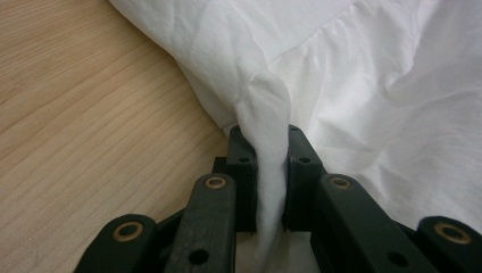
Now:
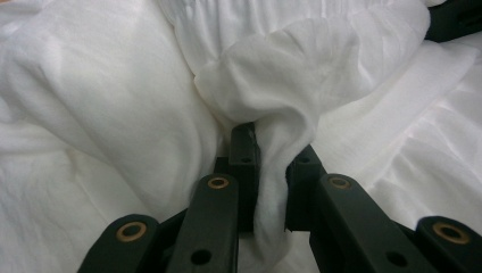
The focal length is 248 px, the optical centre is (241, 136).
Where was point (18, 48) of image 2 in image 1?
out of view
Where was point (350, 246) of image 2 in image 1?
on the gripper
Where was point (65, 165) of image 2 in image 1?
out of view
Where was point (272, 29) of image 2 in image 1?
out of view
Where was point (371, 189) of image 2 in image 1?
[223, 5]
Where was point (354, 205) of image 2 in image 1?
on the gripper
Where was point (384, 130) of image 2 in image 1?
out of view
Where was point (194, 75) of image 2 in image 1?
out of view
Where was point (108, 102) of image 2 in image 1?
out of view
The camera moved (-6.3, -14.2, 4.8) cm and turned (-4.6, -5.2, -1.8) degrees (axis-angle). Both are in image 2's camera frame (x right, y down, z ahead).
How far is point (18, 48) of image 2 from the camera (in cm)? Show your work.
Match in image 1: out of view, so can't triangulate
Depth ≈ 10.3 cm
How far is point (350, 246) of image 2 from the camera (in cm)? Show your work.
Match in image 1: it moves with the camera, so can't triangulate
Depth ≈ 5.3 cm
